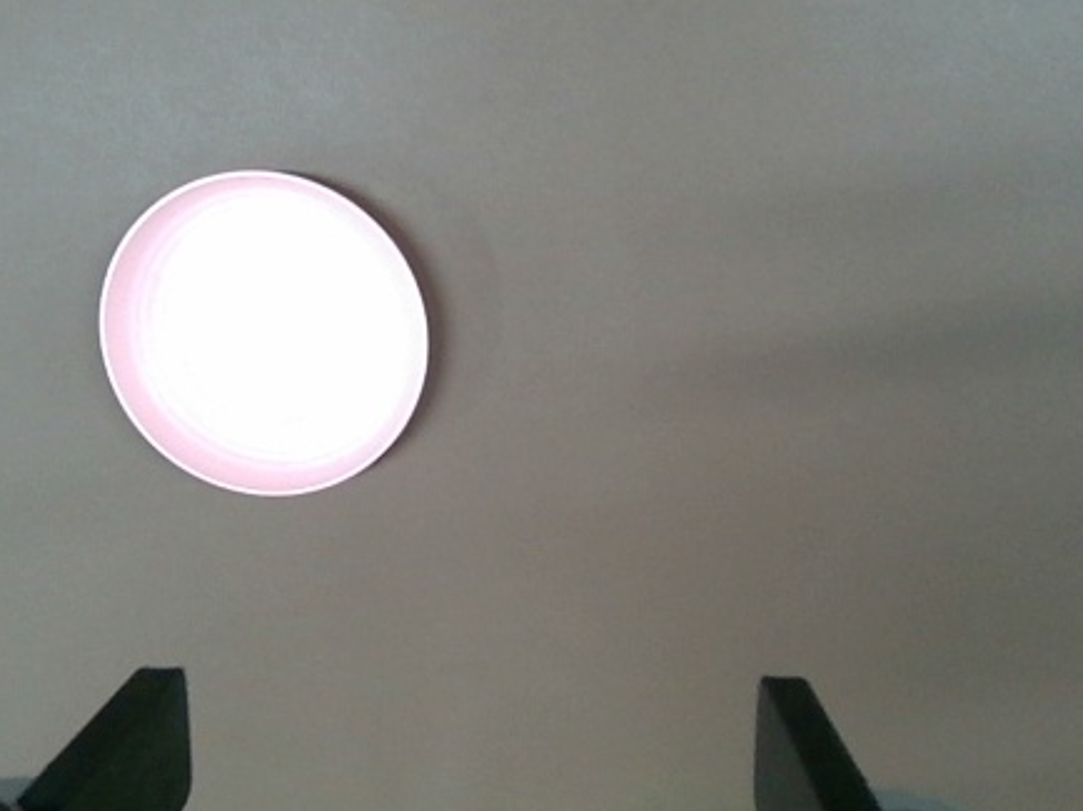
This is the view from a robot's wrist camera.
The pink plate @ (265, 333) is at a depth of 593 mm.
Edge to edge, the pink plate @ (265, 333) spans 196 mm.
